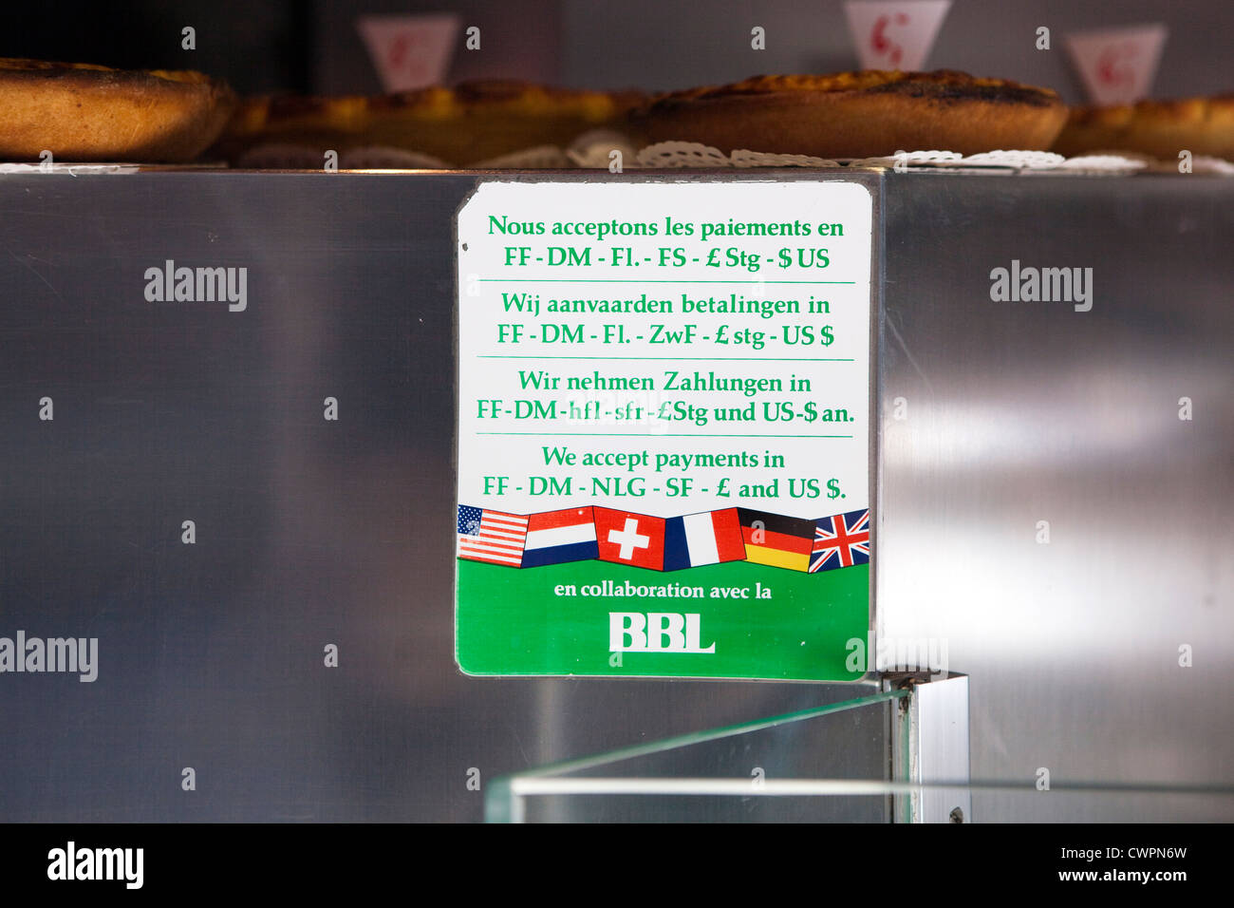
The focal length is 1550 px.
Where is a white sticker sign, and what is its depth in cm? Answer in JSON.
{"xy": [664, 428], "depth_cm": 54.8}
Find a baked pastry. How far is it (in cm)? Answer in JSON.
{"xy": [859, 114], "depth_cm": 57.1}
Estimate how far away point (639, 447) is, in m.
0.549
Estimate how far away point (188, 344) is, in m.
0.548
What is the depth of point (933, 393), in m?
0.545
